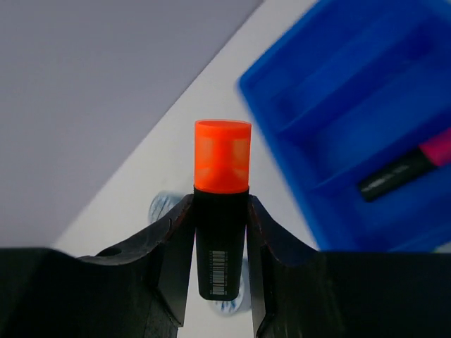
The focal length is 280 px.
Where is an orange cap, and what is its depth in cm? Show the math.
Location: (221, 165)
Edge pixels: (194, 156), (249, 157)
Size in the image = sqrt((249 - 194)^2 + (157 - 156)^2) = 55 px
Physical size: about 2.6 cm
Depth = focal length * physical size / size in the image = 280 * 2.6 / 55 = 13.2 cm
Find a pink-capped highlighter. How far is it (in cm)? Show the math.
Location: (401, 169)
Edge pixels: (402, 155), (415, 178)
Size in the image = sqrt((415 - 402)^2 + (178 - 155)^2) = 26 px
Physical size: about 2.5 cm
Depth = focal length * physical size / size in the image = 280 * 2.5 / 26 = 26.9 cm
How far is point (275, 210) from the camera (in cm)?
37.2
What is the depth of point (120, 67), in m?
0.488
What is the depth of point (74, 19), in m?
0.402
